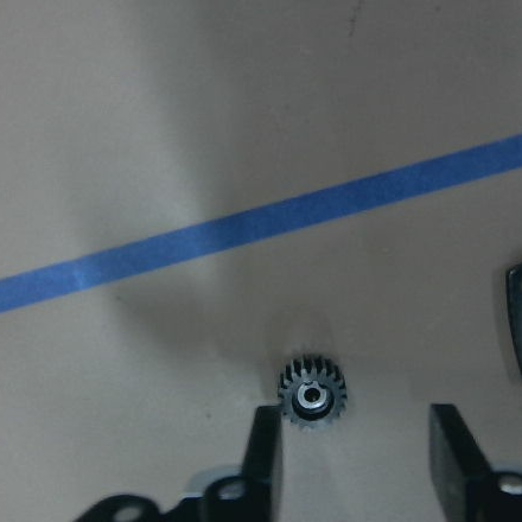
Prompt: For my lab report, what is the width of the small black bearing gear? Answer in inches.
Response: 0.8 inches

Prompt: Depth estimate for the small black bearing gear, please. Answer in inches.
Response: 6.8 inches

